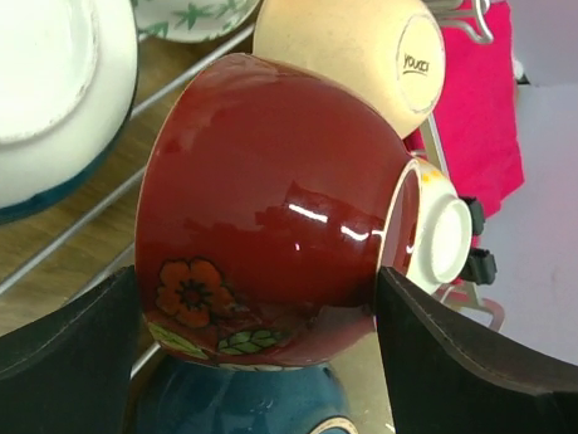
Tell me how far into the scene the spot at pixel (68, 388) sits, measured from the camera. Round it.

Depth: 10 centimeters.

How far back from the lens is the spot at pixel (230, 405)? Round it.

Roughly 20 centimeters from the viewpoint.

For this image, determine the depth of the spot at pixel (219, 184). Round it.

Somewhere near 12 centimeters.

